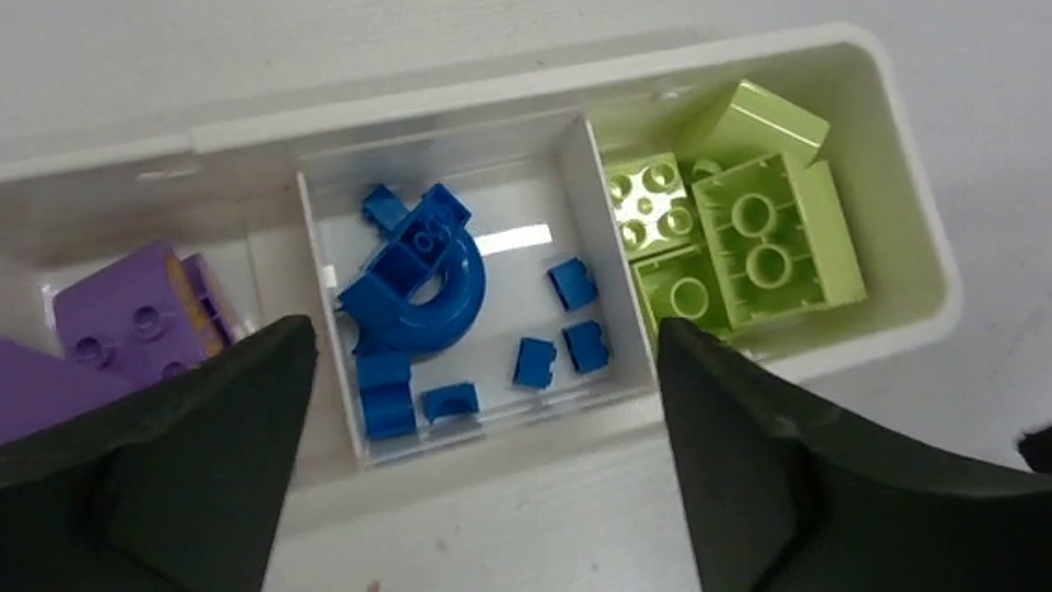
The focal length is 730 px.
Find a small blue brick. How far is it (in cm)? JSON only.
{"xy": [538, 353], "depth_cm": 23.3}
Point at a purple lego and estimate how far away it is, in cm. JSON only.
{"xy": [134, 321], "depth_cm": 18.3}
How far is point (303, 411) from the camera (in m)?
0.143
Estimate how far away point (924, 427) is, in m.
0.266
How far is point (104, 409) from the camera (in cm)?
9.5
